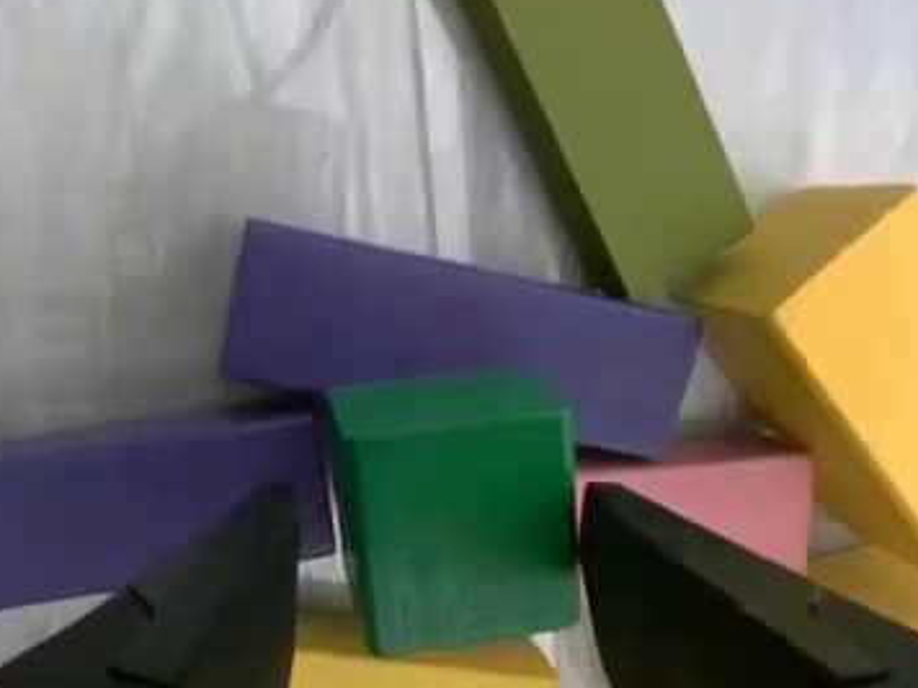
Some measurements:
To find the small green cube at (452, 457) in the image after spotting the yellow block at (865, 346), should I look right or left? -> Left
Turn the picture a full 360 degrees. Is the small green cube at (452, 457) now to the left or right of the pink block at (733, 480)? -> Left
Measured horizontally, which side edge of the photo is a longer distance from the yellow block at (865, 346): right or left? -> Left
